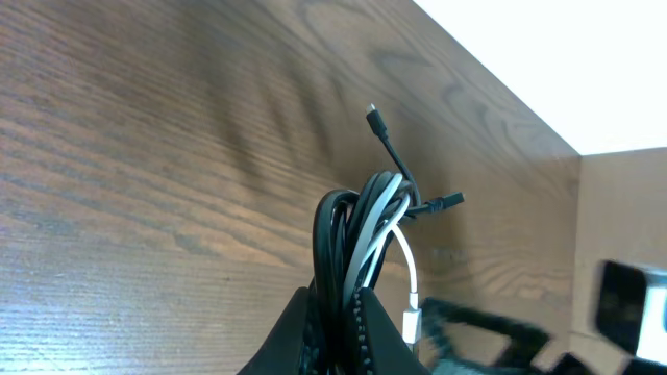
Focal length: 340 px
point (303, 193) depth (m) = 0.324
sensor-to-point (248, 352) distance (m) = 0.287
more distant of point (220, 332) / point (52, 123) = point (220, 332)
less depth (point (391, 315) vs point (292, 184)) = point (292, 184)
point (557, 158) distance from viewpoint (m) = 0.725
